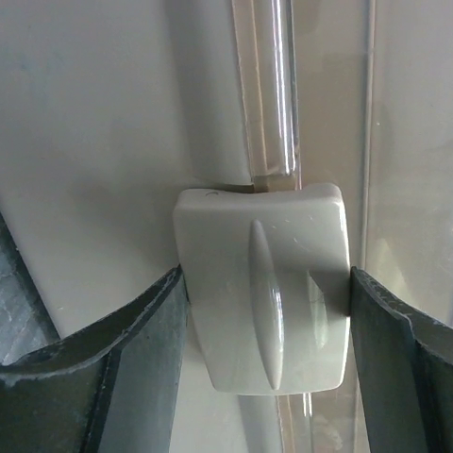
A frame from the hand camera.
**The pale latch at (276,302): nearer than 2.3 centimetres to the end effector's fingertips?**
yep

